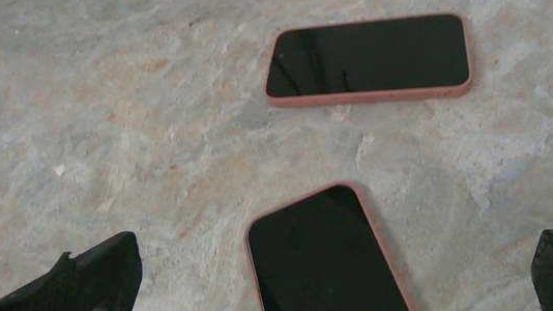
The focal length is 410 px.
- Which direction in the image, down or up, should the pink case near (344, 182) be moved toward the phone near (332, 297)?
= down
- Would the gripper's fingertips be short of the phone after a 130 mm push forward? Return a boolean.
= false
